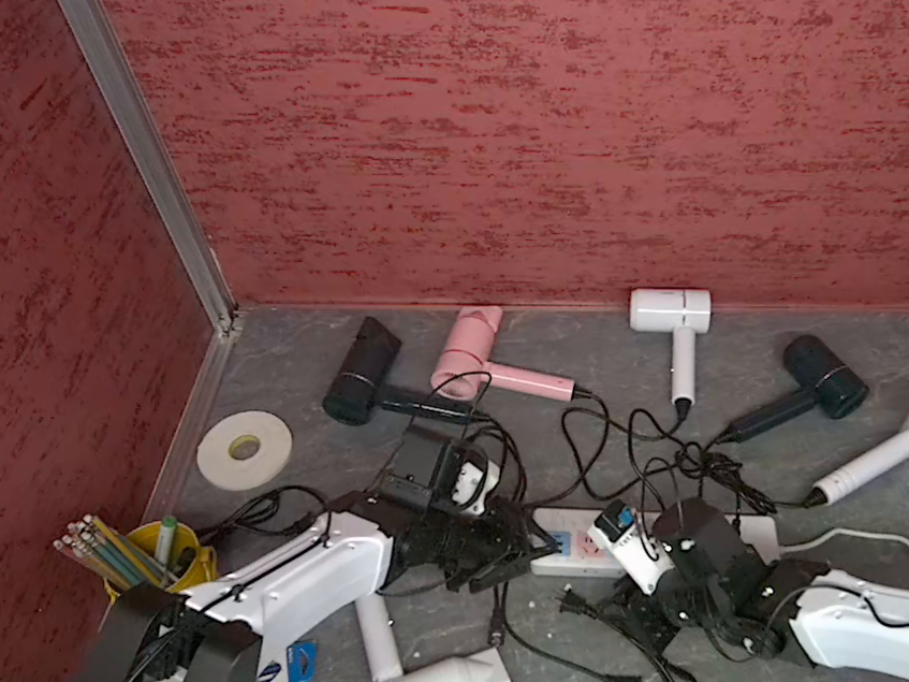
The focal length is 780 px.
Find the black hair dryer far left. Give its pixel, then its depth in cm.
(356, 392), 106.6 cm
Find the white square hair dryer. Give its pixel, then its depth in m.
(684, 313), 1.155 m
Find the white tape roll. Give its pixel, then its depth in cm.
(244, 450), 105.8 cm
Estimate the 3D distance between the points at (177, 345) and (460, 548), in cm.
64.1
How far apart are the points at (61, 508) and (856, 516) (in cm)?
95.4
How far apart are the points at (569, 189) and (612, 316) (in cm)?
23.1
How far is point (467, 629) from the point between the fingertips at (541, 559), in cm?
12.8
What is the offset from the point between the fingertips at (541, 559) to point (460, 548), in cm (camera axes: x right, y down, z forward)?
-7.7, -3.4, -10.6
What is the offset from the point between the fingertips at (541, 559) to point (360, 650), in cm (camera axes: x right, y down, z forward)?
-20.3, 10.1, -0.3
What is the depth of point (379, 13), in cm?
89.4
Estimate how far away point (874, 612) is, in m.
0.57
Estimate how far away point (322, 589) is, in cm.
56.0
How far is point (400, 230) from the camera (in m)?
1.15
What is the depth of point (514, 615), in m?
0.92
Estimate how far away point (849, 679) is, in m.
0.88
